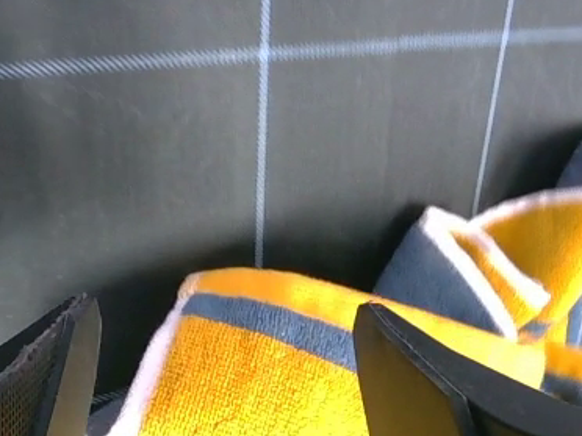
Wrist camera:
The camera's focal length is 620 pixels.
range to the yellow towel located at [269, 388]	7.0 in
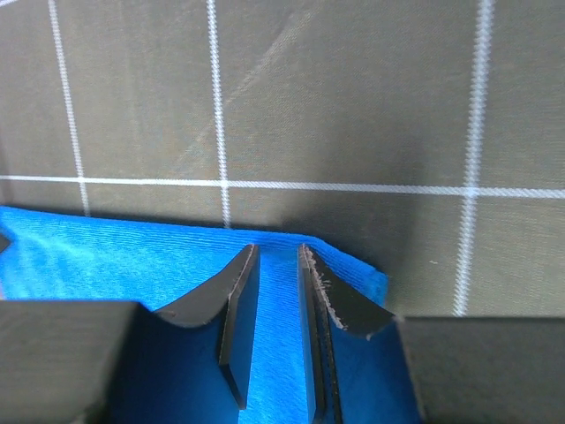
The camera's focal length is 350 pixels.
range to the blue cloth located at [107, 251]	8.1 in
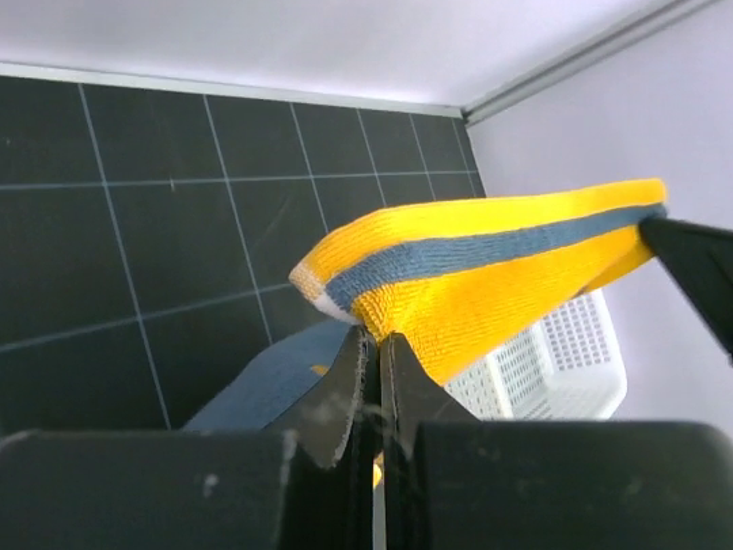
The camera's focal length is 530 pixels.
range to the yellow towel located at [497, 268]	7.1 in
